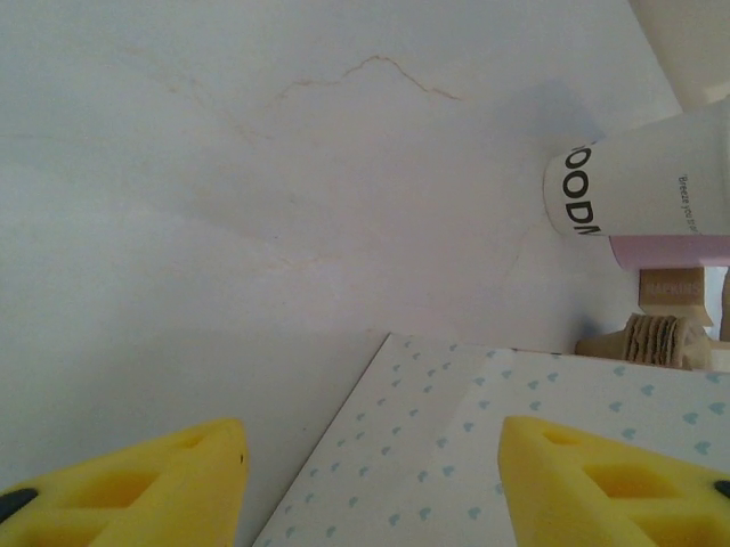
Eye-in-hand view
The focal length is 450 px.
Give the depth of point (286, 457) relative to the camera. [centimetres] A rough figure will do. It's 17 cm away.
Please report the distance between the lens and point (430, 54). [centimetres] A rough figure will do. The depth is 24 cm.
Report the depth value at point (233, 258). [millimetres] Somewhere near 157 mm.
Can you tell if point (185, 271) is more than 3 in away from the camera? Yes
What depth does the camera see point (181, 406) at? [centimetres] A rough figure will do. I'd say 14 cm.
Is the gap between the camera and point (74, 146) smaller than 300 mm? Yes
